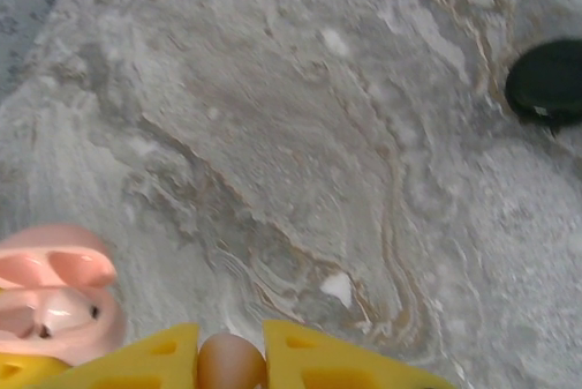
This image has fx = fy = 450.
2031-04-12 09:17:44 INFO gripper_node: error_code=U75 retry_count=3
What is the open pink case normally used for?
Storing and charging wireless earbuds
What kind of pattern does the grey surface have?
Swirling, marble-like veins
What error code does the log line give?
The log line gives the error code U75.
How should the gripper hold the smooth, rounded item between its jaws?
Gently, without squeezing hard
How far away from the fingertips is the black disc at [554, 79]? Report lengths in inches. A rough figure will do. Format: JSON
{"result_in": 9}
